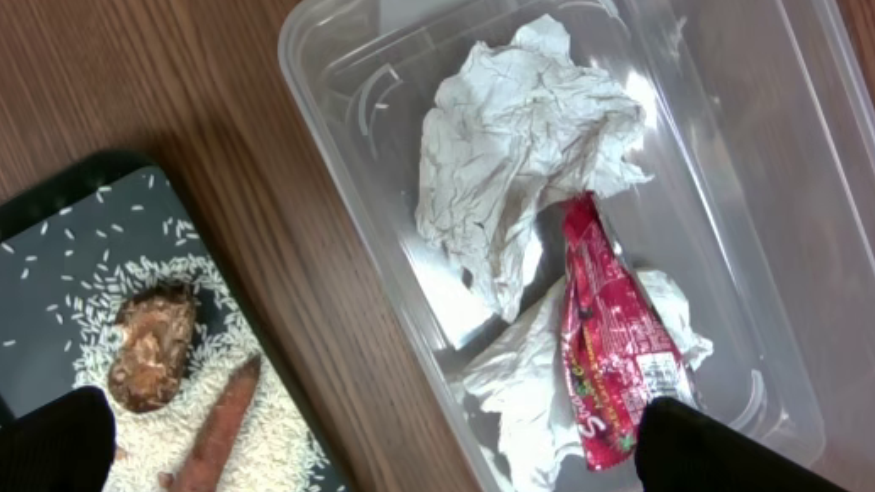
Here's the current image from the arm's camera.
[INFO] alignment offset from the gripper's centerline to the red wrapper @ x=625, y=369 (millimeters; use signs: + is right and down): +123, +112
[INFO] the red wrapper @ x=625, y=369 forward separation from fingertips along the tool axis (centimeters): 14
